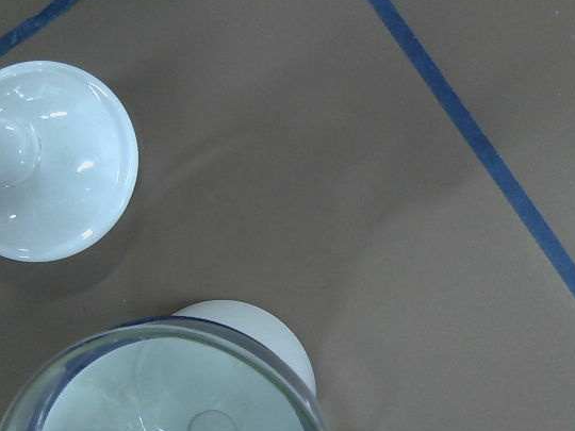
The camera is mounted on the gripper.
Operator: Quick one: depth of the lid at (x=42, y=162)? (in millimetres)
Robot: roughly 262 millimetres
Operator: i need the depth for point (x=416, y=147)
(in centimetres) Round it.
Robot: roughly 26 centimetres
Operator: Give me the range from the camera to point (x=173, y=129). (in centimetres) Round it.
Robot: roughly 27 centimetres
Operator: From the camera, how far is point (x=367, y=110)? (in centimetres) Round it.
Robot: roughly 27 centimetres
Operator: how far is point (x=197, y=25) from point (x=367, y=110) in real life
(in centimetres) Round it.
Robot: roughly 11 centimetres
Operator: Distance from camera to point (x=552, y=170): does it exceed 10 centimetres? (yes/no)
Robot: yes
